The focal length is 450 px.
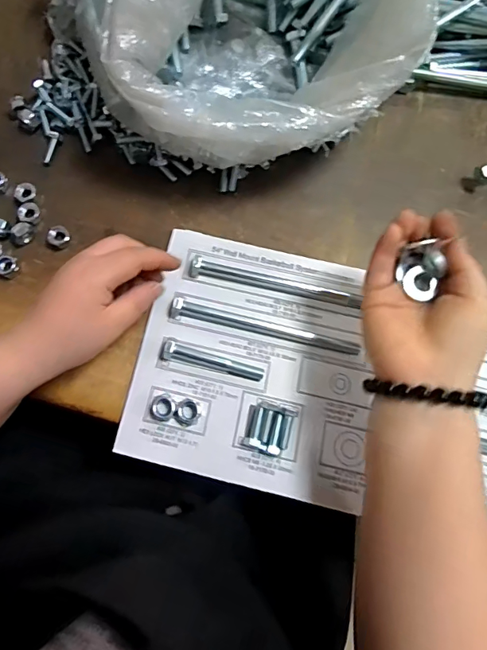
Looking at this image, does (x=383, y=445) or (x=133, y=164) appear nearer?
(x=383, y=445)

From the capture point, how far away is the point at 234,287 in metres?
0.390

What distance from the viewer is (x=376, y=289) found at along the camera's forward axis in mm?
316

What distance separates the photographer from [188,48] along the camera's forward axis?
35.5 cm

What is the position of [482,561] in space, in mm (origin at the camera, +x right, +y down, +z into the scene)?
(125, 124, 275)

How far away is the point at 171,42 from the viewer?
308mm

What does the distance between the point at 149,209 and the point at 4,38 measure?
24.9 cm

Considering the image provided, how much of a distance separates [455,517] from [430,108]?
0.370 m

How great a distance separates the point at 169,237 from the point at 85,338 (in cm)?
13.5

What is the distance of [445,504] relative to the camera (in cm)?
27.4

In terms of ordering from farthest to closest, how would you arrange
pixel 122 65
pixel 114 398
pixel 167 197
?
pixel 167 197, pixel 114 398, pixel 122 65

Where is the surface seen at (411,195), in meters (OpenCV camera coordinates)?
(0.153, -0.122, 0.429)

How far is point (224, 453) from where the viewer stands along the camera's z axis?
36.0 centimetres

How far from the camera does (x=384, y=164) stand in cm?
43.4

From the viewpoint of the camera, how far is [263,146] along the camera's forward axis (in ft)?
1.099

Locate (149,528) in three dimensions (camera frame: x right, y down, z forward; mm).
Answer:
(-65, 136, 317)

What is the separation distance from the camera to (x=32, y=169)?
0.390 meters

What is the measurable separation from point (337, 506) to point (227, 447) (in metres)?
0.089

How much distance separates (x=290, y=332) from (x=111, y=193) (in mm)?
201

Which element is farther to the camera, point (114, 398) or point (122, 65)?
point (114, 398)

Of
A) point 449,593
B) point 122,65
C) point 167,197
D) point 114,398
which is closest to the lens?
point 449,593

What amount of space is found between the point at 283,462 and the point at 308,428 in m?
0.032
